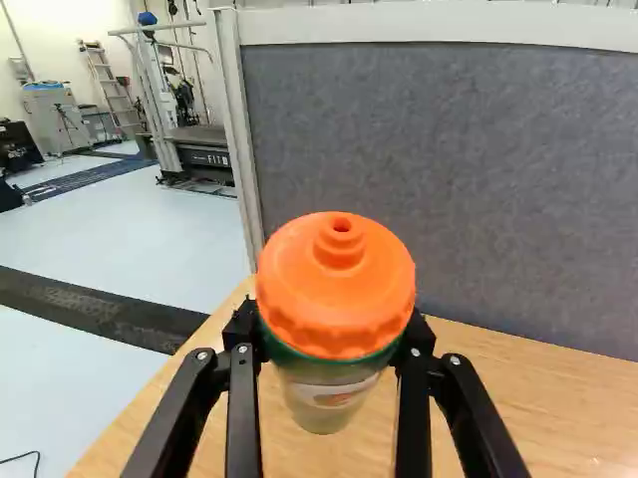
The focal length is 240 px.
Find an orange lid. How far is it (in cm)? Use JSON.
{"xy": [335, 274], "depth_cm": 9.0}
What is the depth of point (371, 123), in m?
0.381
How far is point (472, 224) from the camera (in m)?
0.414
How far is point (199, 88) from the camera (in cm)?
576.0
